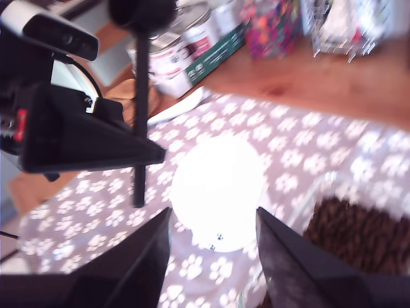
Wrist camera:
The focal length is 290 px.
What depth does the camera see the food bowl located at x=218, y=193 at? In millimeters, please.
408 millimeters.
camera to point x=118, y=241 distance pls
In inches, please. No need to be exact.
18 inches.
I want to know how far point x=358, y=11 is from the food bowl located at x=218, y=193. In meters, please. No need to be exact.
0.42 meters.
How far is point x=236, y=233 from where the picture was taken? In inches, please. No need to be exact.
15 inches.
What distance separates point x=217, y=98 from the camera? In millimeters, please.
656 millimeters.
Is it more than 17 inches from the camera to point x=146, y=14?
No.
